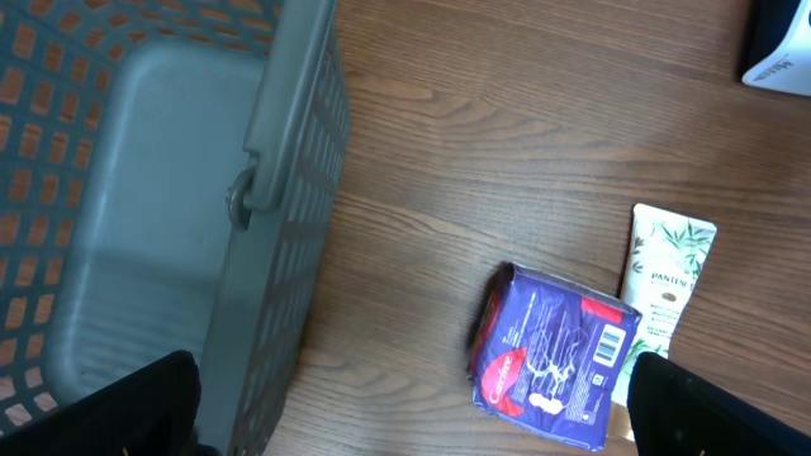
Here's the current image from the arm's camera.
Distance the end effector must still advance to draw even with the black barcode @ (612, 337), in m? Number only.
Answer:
0.202
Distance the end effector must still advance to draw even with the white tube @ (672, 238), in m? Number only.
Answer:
0.271
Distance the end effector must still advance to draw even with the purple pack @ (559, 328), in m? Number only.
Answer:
0.204
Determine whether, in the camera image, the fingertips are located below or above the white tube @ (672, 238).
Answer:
below
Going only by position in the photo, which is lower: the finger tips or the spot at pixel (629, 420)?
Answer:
the spot at pixel (629, 420)
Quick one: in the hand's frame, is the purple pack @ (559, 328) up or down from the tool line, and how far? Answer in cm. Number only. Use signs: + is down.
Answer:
15.5
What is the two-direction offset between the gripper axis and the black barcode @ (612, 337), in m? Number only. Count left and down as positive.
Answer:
(-0.175, 0.164)
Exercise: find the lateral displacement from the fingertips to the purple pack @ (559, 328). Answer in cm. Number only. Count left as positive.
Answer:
-12.9
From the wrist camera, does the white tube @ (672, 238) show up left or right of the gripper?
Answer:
right
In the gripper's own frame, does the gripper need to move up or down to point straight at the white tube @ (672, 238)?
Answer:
down
